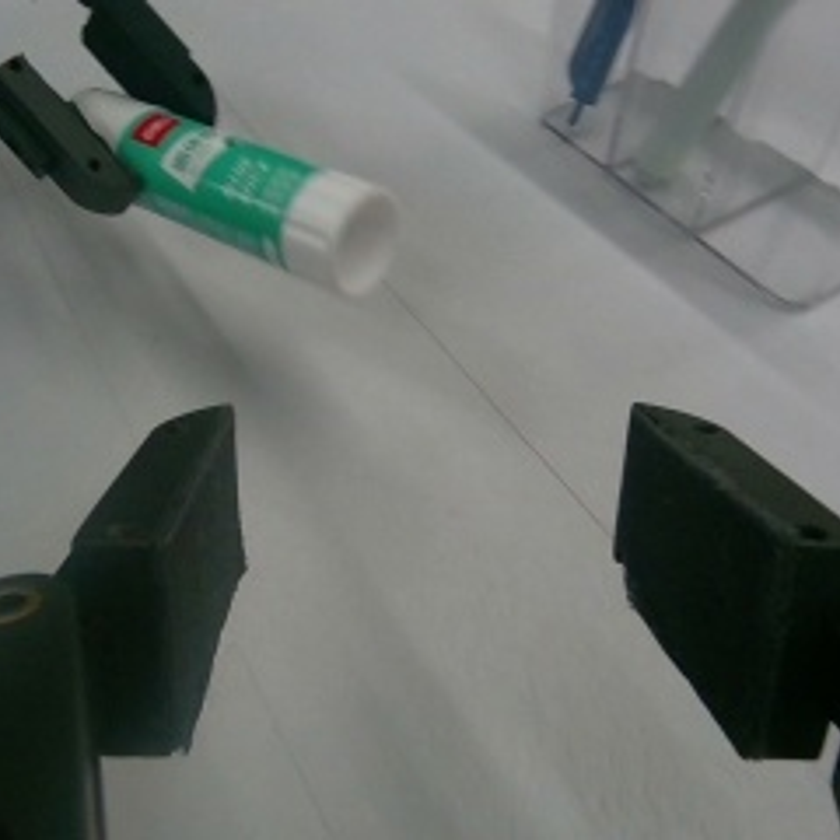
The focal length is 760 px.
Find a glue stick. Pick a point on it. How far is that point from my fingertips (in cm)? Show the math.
Where the fingertips would meet: at (422, 463), depth ≈ 11.2 cm
Glue stick: at (288, 211), depth ≈ 16.6 cm
Forward = object depth - fingertip depth = 16.6 - 11.2 = 5.4 cm
Right of the fingertips ≈ -2.5 cm
Down from the fingertips ≈ -5.2 cm
Total distance = √(forward² + right² + down²) = √(5.4² + (-2.5)² + (-5.2)²) = 7.9 cm
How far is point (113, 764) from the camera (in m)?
0.165
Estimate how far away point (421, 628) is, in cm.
17.9
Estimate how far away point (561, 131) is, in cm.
28.4
